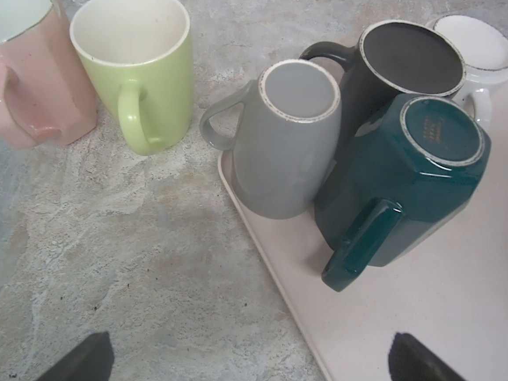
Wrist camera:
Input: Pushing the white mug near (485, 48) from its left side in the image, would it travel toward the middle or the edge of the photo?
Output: the edge
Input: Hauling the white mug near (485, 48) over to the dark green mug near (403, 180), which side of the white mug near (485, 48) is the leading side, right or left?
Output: left
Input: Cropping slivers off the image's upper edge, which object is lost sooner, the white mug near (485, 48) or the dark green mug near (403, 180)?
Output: the white mug
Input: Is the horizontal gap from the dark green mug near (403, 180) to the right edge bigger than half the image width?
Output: no
